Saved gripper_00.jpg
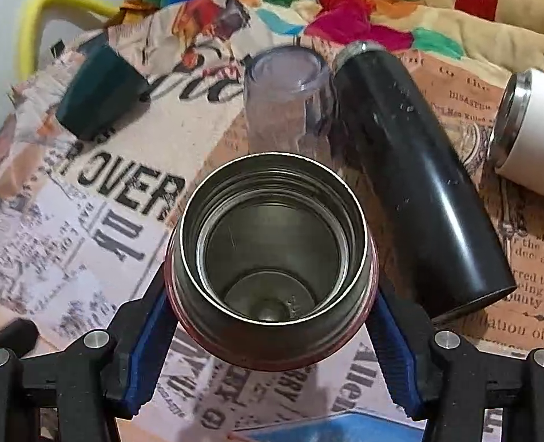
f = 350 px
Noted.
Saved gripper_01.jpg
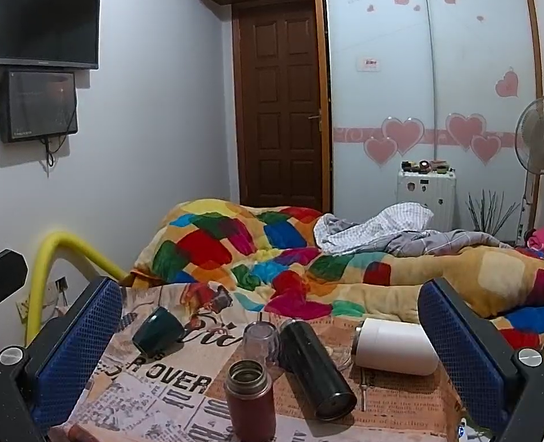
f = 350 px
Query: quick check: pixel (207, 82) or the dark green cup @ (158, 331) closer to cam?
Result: The dark green cup @ (158, 331)
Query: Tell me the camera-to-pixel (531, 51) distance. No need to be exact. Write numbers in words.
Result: One thousand seven hundred two millimetres
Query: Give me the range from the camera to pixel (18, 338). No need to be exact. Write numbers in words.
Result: One thousand two hundred eighteen millimetres
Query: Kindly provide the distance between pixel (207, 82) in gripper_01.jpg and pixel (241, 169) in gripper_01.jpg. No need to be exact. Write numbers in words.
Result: Eight hundred ninety-two millimetres
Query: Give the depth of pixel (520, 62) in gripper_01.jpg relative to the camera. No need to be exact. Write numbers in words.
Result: One thousand seven hundred fifty-seven millimetres
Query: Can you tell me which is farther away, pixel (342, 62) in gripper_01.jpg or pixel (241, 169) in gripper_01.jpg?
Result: Pixel (241, 169) in gripper_01.jpg
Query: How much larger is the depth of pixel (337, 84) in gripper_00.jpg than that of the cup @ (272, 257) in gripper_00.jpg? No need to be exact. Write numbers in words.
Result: One hundred thirty millimetres
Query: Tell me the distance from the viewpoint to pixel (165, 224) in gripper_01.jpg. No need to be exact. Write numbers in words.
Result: One thousand two hundred sixty-one millimetres
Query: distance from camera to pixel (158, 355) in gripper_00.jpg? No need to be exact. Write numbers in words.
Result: Eighty-nine millimetres
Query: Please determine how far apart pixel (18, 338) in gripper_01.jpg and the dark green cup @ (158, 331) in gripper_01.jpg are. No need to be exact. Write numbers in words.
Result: One thousand one hundred fifty-one millimetres
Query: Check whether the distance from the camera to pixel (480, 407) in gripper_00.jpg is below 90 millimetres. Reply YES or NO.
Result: YES
